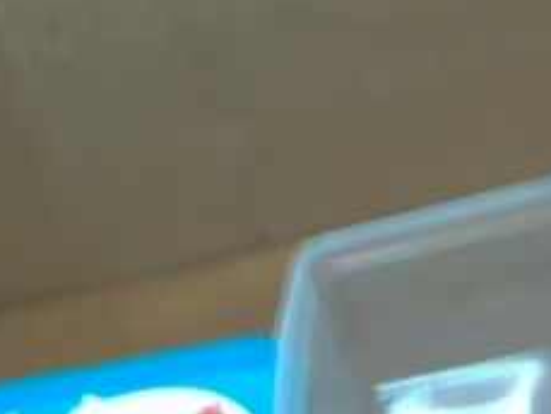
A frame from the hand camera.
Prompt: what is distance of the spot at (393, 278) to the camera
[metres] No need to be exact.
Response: approx. 0.43 metres

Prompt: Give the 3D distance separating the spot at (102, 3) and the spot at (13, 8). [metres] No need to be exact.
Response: approx. 0.07 metres

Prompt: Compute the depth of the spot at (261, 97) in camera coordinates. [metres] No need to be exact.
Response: approx. 0.62 metres

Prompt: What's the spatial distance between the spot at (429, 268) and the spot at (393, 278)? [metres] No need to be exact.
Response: approx. 0.02 metres

